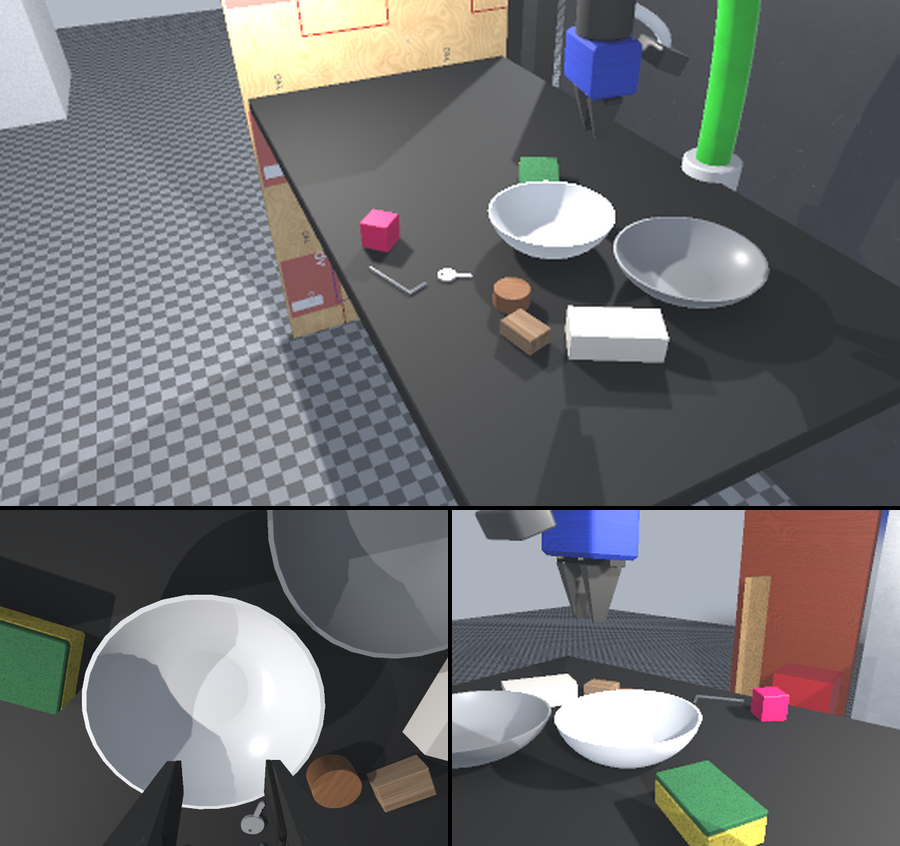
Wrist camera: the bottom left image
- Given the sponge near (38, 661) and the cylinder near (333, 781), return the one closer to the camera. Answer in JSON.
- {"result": "sponge"}
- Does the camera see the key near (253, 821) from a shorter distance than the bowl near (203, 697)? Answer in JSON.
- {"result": false}
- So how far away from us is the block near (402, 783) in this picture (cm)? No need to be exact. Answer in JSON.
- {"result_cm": 27}
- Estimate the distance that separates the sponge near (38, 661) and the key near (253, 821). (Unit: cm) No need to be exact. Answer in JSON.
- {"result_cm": 24}
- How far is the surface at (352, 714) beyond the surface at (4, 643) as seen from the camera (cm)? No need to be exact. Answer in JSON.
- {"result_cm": 6}
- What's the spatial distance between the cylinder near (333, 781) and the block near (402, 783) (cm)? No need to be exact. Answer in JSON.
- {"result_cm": 6}
